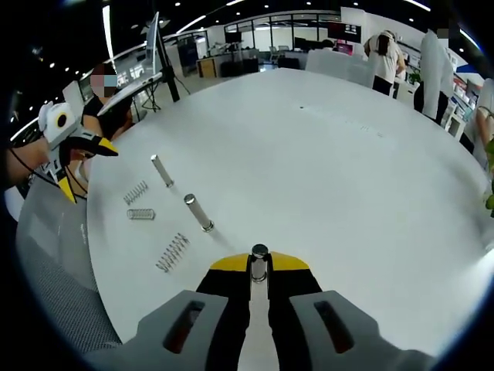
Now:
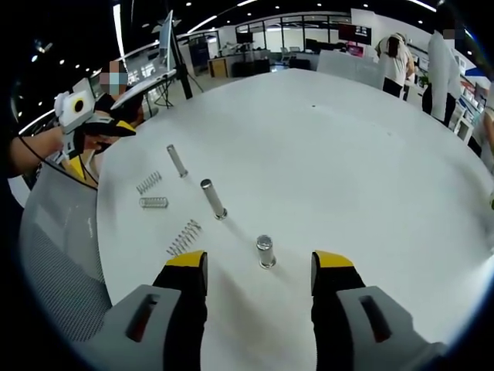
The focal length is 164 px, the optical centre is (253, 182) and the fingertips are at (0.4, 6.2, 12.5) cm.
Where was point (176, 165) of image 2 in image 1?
[161, 175]
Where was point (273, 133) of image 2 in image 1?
[260, 137]
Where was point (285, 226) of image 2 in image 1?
[273, 236]
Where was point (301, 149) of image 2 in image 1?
[289, 154]
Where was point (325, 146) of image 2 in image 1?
[314, 150]
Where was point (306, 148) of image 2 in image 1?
[295, 152]
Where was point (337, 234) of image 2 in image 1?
[327, 241]
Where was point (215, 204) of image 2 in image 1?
[201, 217]
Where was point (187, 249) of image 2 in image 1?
[176, 262]
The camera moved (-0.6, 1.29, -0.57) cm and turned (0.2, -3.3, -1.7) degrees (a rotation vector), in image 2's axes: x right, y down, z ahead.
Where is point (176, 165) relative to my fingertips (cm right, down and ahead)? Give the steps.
Same point in image 1: (161, 175)
Lens distortion: too large to triangulate
Depth by eye ≈ 23.8 cm
Right of the camera ≈ -12.2 cm
Down from the camera ≈ -2.8 cm
From the fingertips = (right, down, depth) − fingertips = (-12.2, -2.8, 23.8) − (0.4, 6.2, 12.5) = (-12.6, -9.0, 11.3) cm
Between the fingers? no
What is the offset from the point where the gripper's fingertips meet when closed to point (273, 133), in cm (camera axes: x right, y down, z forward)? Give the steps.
Same point in image 1: (260, 137)
Lens distortion: small
Corrected for the turn = (260, 137) rotated by (-0.2, 3.3, 1.7) degrees = (271, 138)
Parallax in y = 138 − 133 = 5 px, too small to triangulate
Depth by eye ≈ 31.1 cm
Right of the camera ≈ 3.9 cm
Down from the camera ≈ -9.8 cm
From the fingertips = (right, down, depth) − fingertips = (3.9, -9.8, 31.1) − (0.4, 6.2, 12.5) = (3.5, -16.0, 18.6) cm
Between the fingers? no
